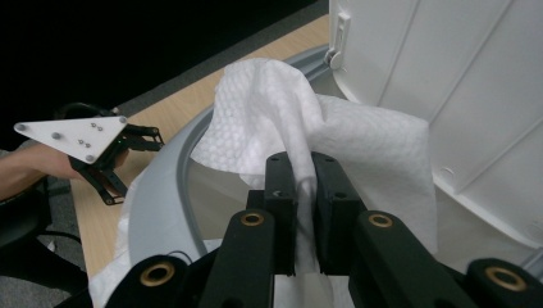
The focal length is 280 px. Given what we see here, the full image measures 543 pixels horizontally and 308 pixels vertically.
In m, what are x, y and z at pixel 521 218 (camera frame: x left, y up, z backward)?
(-0.112, -0.029, -0.123)

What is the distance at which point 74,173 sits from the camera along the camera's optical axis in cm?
35.5

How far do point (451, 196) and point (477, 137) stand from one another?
0.04m

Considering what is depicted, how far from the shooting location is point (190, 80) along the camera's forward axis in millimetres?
1445

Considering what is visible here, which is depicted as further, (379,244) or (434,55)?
(434,55)

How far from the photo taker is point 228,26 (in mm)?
1340

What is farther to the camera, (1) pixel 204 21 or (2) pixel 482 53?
(1) pixel 204 21

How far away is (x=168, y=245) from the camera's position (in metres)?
0.13

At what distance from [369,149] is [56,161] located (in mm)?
391

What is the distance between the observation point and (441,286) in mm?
48

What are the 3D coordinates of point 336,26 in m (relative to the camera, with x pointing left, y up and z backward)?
(-0.038, 0.075, -0.163)

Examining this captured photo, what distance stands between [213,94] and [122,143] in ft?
0.71

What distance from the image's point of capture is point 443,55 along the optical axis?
0.394ft

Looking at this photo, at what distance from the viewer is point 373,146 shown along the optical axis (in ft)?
0.39

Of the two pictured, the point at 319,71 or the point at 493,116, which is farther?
the point at 319,71

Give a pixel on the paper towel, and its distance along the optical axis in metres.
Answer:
[320,128], 0.116 metres

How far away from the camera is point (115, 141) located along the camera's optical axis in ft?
1.15

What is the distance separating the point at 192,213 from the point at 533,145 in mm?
152
